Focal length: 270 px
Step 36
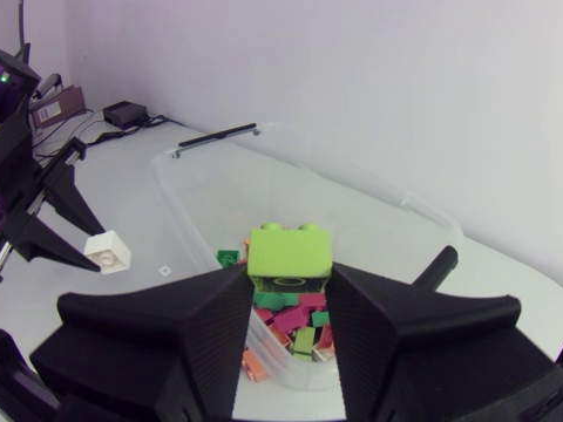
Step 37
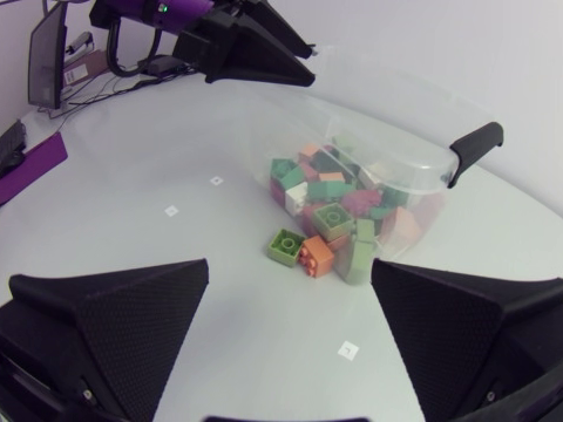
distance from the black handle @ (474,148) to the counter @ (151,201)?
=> approx 39.3 cm
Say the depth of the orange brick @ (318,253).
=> Roughly 26.6 cm from the viewpoint.
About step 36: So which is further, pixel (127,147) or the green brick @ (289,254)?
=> I'd go with pixel (127,147).
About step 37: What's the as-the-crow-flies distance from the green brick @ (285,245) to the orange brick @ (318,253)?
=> Around 4.5 cm, point to point.
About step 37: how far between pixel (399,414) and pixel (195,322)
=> 21.4 cm
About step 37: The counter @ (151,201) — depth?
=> It's 36.5 cm away.
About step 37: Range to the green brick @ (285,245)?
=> Somewhere near 29.6 cm.
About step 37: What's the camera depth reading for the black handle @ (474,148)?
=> I'd say 14.0 cm.
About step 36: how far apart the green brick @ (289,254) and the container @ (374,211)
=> Just about 21.3 cm.
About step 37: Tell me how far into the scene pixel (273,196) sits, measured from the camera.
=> 36.1 cm, roughly.
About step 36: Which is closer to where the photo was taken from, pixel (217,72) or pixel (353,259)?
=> Pixel (353,259) is closer to the camera.
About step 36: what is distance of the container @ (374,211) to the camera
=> Close to 28.0 cm.
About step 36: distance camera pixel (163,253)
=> 39.7 cm, roughly.
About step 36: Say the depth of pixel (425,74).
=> I'd say 35.5 cm.
